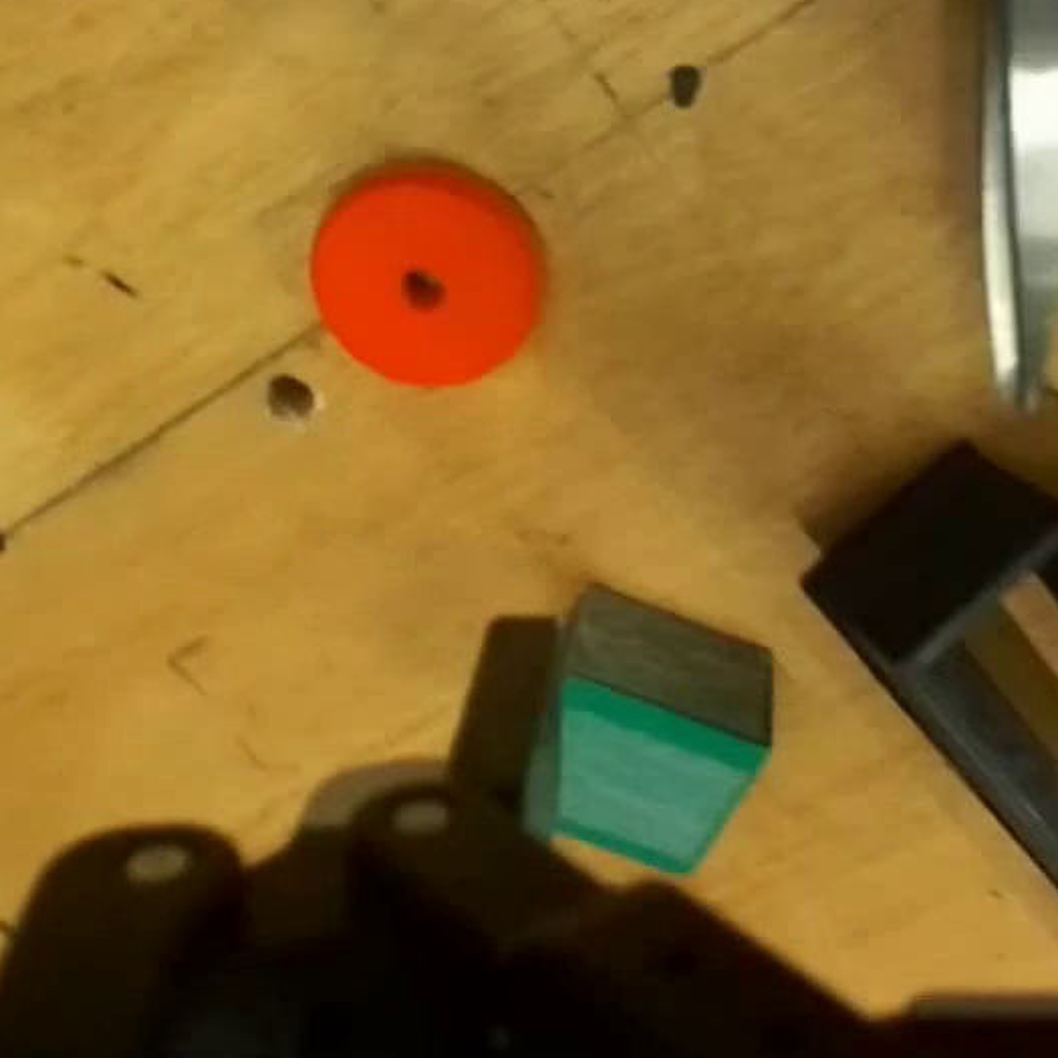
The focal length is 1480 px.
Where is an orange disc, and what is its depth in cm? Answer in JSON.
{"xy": [428, 250], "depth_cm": 23.3}
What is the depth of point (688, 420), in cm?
25.9
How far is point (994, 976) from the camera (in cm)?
33.4
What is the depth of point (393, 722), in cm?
30.1
